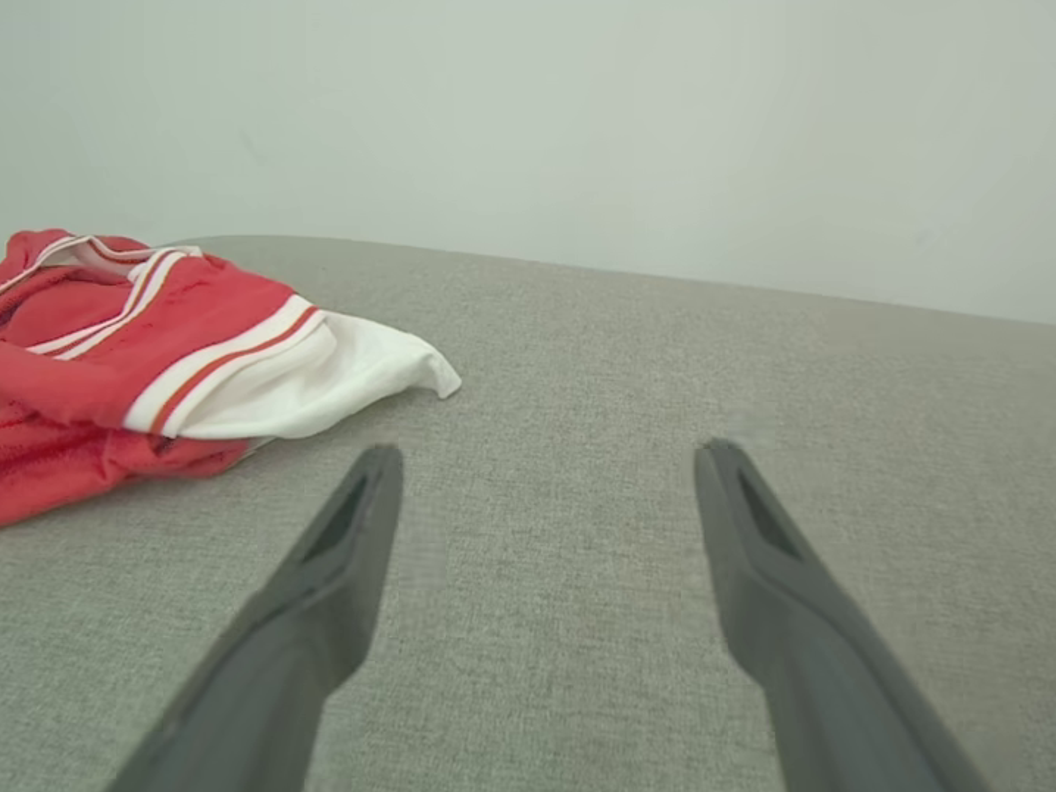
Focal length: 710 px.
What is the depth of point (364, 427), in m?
0.294
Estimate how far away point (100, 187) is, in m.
0.666
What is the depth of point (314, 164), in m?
0.636
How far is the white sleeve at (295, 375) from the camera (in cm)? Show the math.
Real size ≈ 11.4 cm
Opposite edges: (127, 424), (421, 340)
Apparent size = √((421 − 127)² + (424 − 340)²) = 306 px
Distance = focal length × real size ÷ apparent size = 710 × 11.4 ÷ 306 = 26.5 cm
